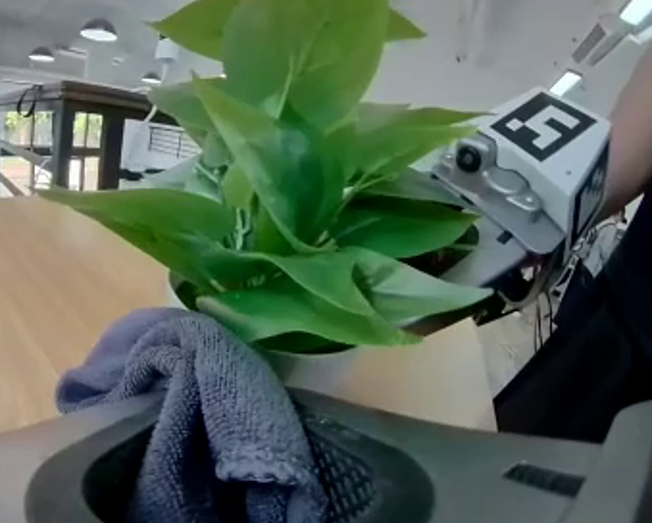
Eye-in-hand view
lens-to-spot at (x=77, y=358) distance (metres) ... 0.16
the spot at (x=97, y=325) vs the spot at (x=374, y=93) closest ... spot at (x=97, y=325)
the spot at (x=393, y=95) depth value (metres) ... 5.74
